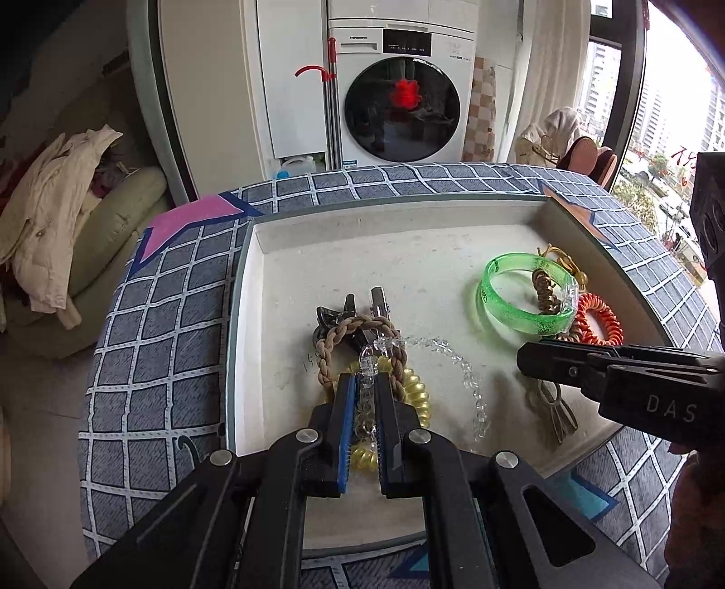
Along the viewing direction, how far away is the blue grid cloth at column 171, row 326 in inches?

roughly 5.7 inches

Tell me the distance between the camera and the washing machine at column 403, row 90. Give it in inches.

roughly 33.3 inches

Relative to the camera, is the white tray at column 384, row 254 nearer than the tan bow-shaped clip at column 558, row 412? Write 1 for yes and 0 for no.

0

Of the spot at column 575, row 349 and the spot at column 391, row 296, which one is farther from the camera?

the spot at column 391, row 296

